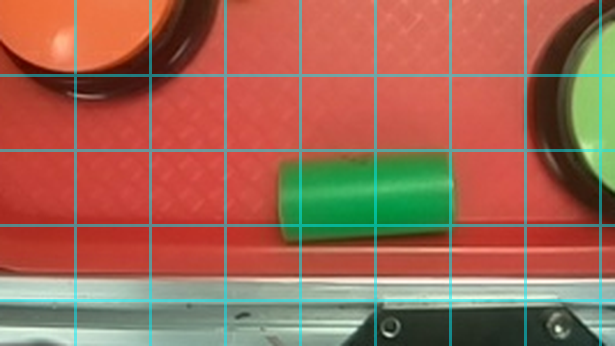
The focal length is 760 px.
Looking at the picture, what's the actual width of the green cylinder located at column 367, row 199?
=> Around 1.2 in across.
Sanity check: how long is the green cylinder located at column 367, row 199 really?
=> I'd guess 2.5 in.
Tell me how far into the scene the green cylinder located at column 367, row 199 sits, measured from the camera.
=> The depth is 10.7 in.
